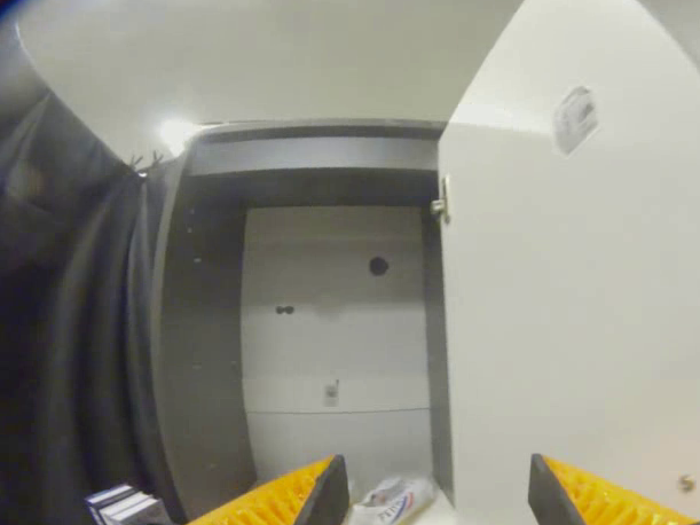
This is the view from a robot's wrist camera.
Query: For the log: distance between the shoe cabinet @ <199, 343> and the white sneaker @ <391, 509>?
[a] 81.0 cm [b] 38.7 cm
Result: [b]
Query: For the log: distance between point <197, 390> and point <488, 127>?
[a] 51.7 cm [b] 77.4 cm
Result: [a]
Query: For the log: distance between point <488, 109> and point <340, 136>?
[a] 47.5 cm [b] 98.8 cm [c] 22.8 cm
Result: [c]
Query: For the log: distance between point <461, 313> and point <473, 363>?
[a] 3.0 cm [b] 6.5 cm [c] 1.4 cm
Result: [b]
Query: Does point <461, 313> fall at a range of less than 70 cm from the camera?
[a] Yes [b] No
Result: [a]
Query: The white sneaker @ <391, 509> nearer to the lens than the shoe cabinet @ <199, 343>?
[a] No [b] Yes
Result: [b]
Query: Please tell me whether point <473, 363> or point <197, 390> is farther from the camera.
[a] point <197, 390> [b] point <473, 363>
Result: [a]
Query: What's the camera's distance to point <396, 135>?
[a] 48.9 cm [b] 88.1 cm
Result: [a]
